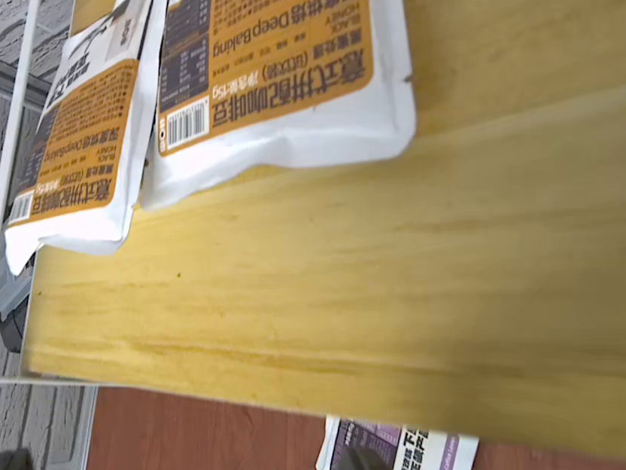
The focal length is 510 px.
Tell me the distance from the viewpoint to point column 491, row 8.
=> About 0.121 metres
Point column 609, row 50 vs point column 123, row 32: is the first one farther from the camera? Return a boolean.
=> False
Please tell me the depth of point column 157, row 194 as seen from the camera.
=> About 0.163 metres
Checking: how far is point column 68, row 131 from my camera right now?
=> About 0.185 metres
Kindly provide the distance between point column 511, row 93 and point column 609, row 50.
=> About 0.017 metres
